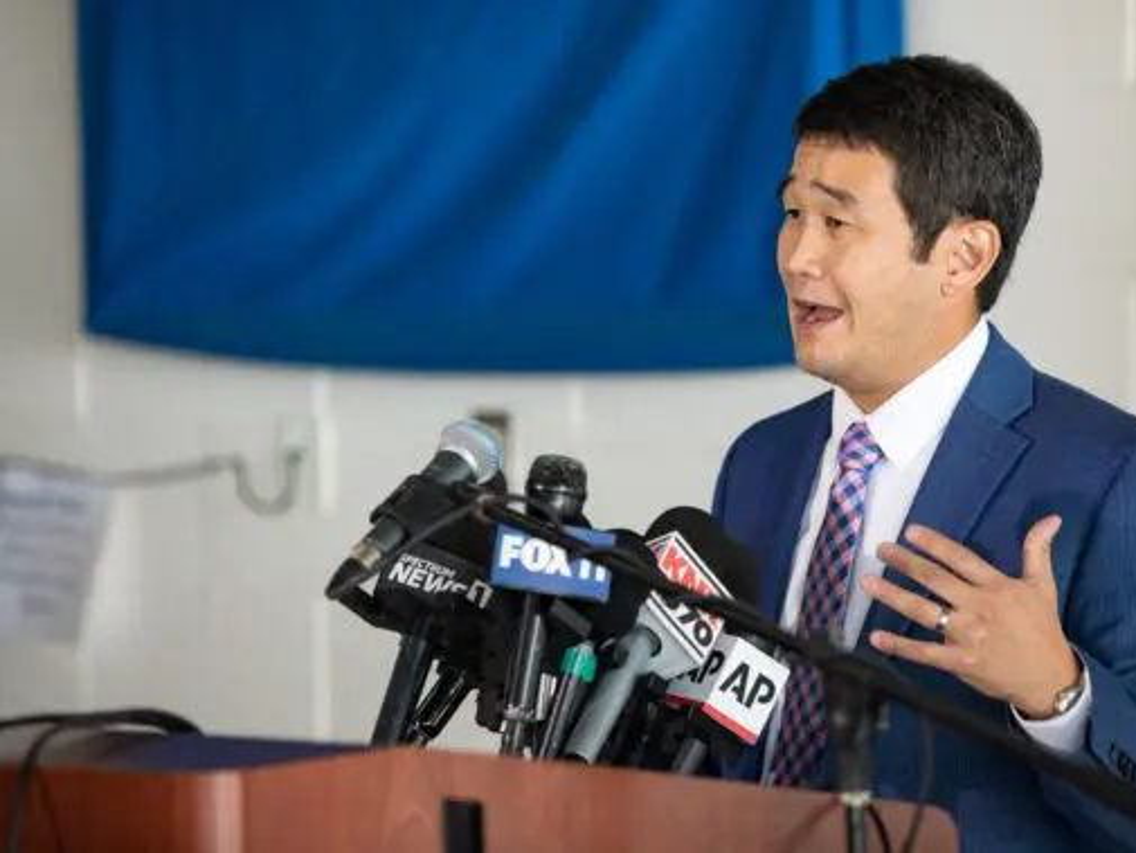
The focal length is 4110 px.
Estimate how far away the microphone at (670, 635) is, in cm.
236.0
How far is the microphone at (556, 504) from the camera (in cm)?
230.7
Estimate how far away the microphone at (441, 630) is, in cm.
236.5
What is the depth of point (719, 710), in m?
2.392
